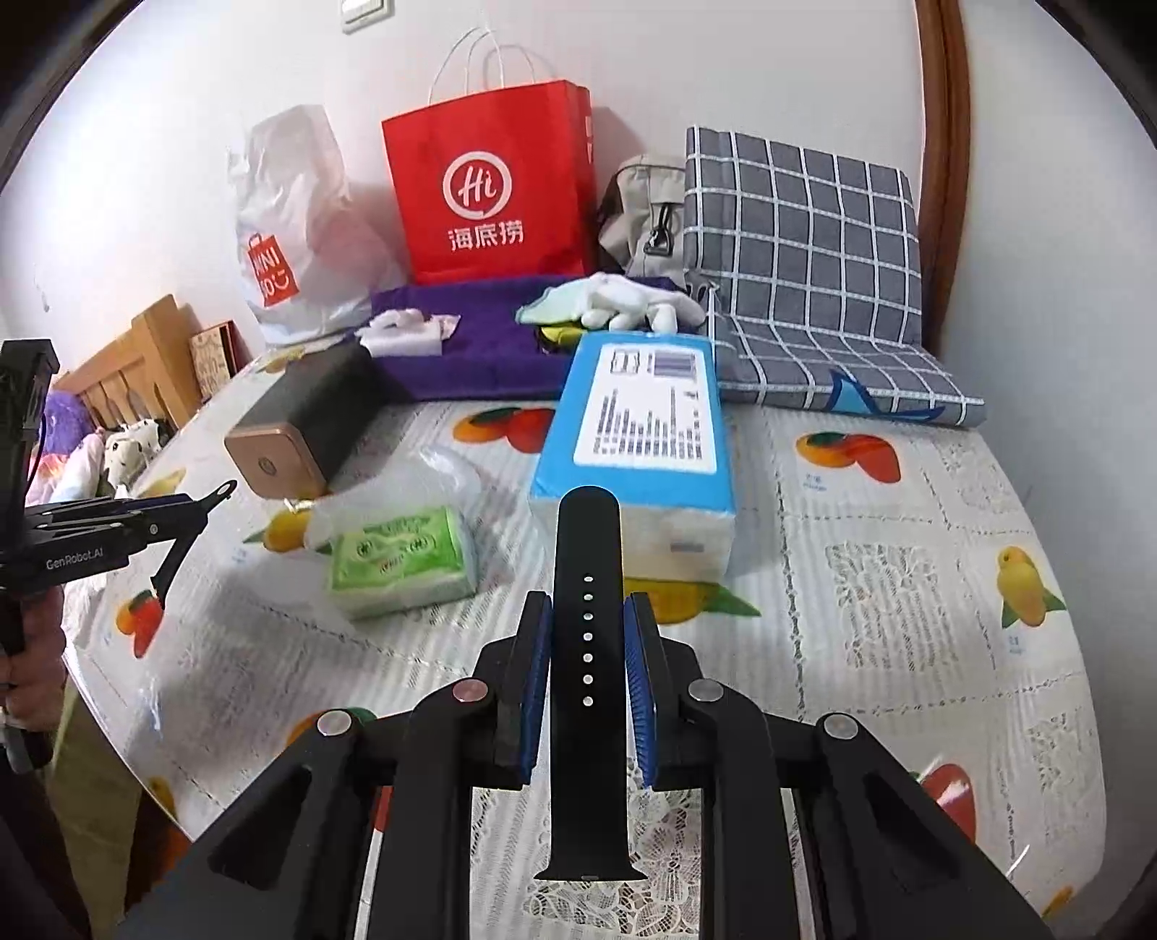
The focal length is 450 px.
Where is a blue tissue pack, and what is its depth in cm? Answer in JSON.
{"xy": [636, 429], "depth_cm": 21.0}
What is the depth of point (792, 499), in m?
0.25
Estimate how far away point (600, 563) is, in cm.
12.9
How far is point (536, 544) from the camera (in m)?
0.24
